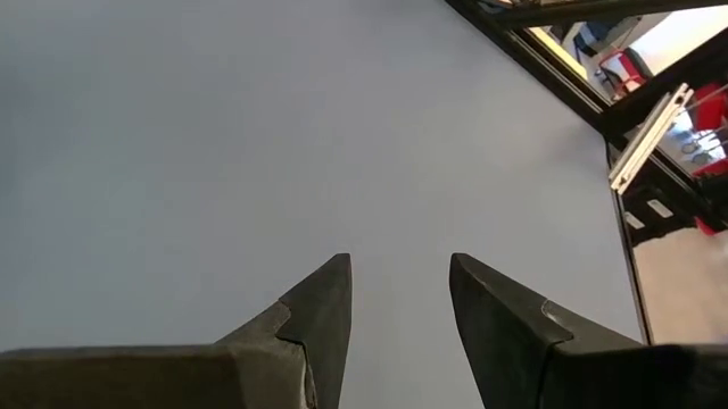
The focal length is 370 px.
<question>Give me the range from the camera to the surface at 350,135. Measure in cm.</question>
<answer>25.6 cm</answer>
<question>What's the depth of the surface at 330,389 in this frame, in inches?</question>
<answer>3.0 in</answer>
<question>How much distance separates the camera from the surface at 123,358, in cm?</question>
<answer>3.5 cm</answer>
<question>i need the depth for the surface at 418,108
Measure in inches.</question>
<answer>12.3 in</answer>
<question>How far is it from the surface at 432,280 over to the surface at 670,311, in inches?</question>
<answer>108.6 in</answer>
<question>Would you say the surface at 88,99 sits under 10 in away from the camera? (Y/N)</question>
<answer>Y</answer>
